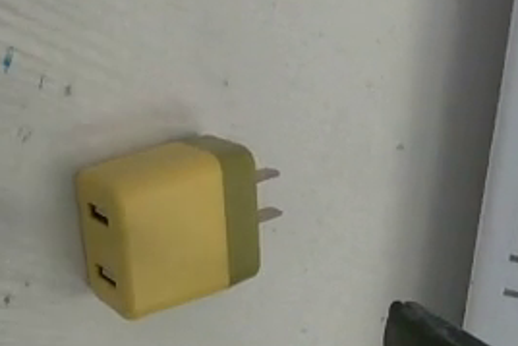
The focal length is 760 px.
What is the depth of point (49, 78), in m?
0.20
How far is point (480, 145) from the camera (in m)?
0.32
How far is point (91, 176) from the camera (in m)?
0.20
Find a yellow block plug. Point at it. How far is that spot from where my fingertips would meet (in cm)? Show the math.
Where the fingertips would meet: pixel (165, 316), depth: about 14.8 cm
Yellow block plug: pixel (171, 219), depth: about 19.8 cm
Forward = object depth - fingertip depth = 19.8 - 14.8 = 5.0 cm
Right of the fingertips: about -0.1 cm
Down from the fingertips: about -1.7 cm
Distance = sqrt(forward^2 + right^2 + down^2) = sqrt(5.0^2 + (-0.1)^2 + (-1.7)^2) = 5.3 cm
